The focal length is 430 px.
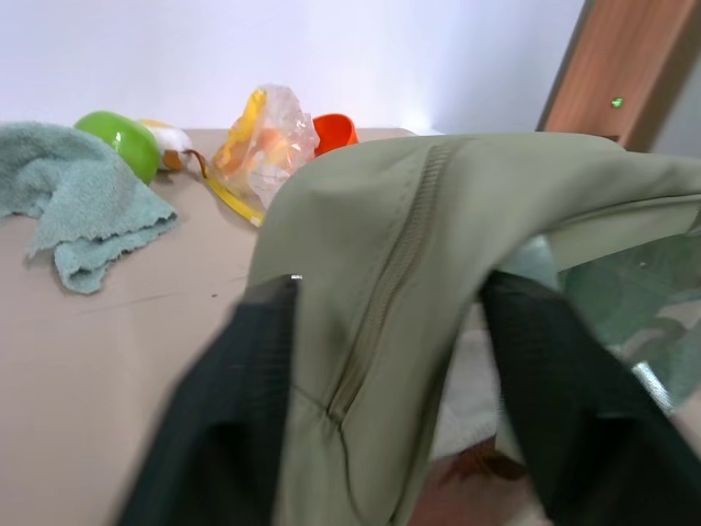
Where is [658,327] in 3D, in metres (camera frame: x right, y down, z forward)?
(0.107, 0.022, 0.150)

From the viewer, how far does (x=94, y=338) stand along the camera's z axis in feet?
0.781

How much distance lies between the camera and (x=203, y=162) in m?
0.438

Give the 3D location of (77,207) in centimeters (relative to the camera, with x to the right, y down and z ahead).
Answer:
(-18.8, -3.8, 29.4)

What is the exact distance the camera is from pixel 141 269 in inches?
11.79

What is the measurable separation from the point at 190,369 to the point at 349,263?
0.177 ft

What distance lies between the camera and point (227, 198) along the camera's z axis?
0.404 m

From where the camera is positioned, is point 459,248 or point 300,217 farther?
point 300,217

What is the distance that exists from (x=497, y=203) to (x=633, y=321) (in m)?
0.091

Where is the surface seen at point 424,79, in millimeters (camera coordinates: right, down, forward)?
(136, -344, 807)

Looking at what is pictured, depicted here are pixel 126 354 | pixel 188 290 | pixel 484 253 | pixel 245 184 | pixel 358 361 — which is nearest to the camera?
pixel 484 253

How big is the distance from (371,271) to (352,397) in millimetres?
35

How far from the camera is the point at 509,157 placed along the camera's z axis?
0.111 meters

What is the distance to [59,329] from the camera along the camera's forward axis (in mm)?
239

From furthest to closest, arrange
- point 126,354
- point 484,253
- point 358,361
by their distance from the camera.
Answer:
point 126,354
point 358,361
point 484,253

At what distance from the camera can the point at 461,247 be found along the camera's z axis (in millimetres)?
95

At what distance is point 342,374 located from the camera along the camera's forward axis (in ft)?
0.390

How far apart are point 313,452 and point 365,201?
0.071m

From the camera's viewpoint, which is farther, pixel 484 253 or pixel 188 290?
pixel 188 290

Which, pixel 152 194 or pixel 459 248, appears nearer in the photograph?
pixel 459 248

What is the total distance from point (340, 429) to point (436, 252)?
0.183ft

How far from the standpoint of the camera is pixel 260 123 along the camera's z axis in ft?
1.306

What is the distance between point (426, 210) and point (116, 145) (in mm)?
338
